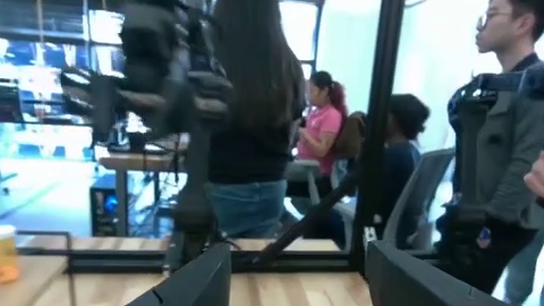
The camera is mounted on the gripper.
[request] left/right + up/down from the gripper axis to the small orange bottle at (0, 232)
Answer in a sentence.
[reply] Go 29.9 centimetres to the left and 11.9 centimetres down.
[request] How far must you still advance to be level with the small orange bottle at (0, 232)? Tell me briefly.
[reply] About 26.1 centimetres.
